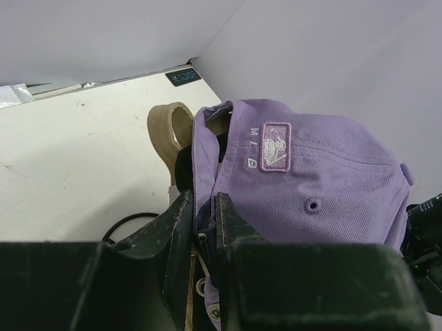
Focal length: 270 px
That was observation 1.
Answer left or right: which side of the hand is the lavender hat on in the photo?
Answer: right
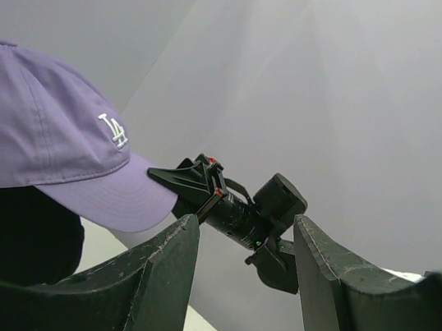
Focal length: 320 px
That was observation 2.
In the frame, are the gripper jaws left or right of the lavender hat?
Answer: right
